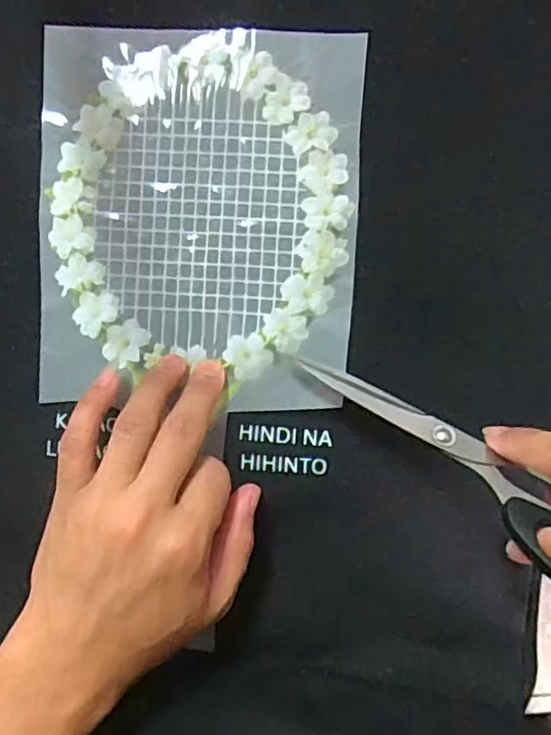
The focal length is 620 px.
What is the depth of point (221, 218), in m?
0.325
